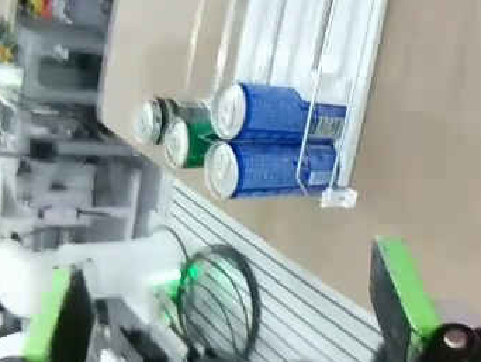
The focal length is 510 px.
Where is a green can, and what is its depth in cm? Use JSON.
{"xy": [189, 140], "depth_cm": 49.8}
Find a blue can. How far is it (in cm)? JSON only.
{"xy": [239, 171], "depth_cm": 43.5}
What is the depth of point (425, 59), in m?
0.45
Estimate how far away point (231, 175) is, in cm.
44.1
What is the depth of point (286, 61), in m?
0.59
